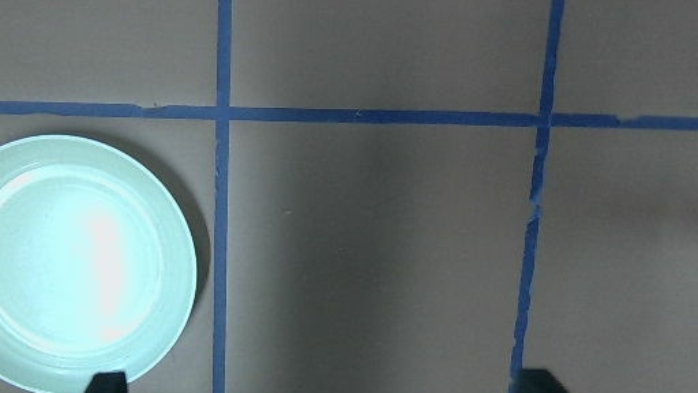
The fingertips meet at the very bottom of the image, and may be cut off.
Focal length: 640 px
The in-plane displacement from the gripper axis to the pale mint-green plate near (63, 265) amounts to 0.180 m left and 0.053 m down.
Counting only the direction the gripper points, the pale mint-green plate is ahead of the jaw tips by 0.325 m.
